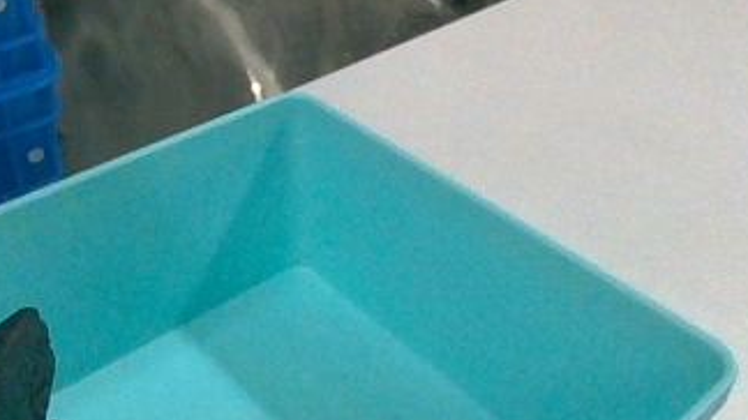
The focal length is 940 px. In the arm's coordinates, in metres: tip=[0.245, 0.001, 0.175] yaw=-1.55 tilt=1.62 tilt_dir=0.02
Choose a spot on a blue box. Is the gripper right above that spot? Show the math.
Blue box: at (363, 411)
Going straight down, the gripper lands: below the picture
Error right in the picture ~ -0.009 m
Error up in the picture ~ 0.215 m
Picture right, in the arm's axes = (cos(yaw), sin(yaw)) = (cos(-1.55), sin(-1.55)) = (0.021, -1.000)
Picture up, in the arm's axes = (-sin(yaw), cos(yaw)) = (1.000, 0.021)
Move = error right * picture right + error up * picture up = -0.009 * (0.021, -1.000) + 0.215 * (1.000, 0.021) = (0.215, 0.014) m
New position = tip + move = (0.245, 0.001) + (0.215, 0.014) = (0.460, 0.015) m
Length of the move = sqrt(0.215**2 + 0.014**2) = 0.215 m
Lined up (within 0.02 m)? 0.215 >= 0.02, so no
